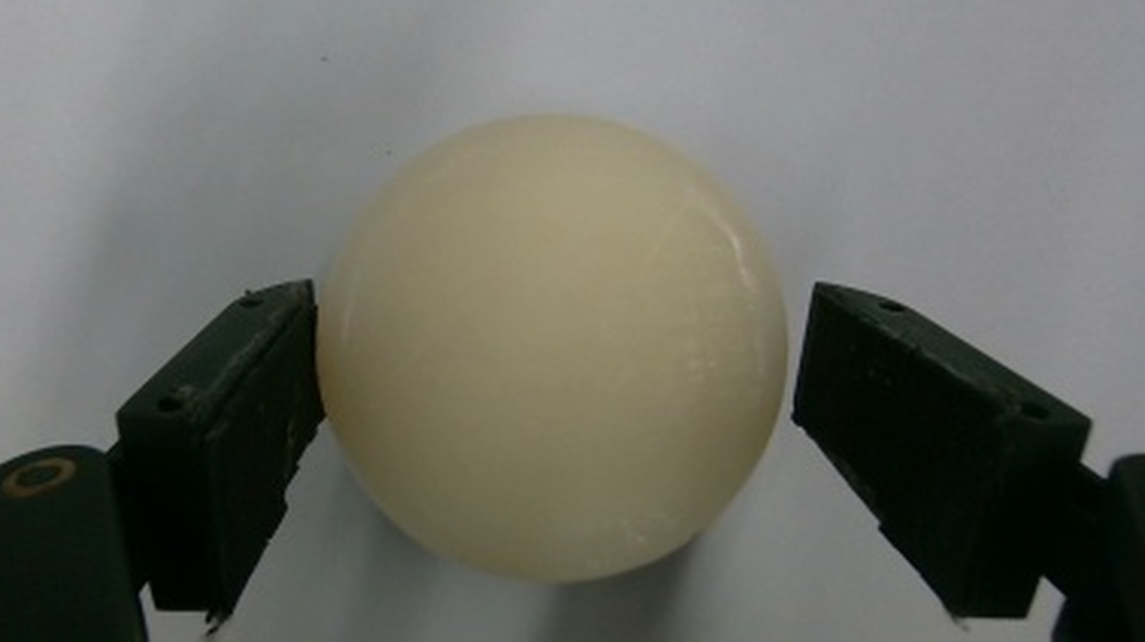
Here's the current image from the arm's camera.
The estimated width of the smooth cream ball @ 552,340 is 0.063 metres.
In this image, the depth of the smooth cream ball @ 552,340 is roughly 0.089 metres.
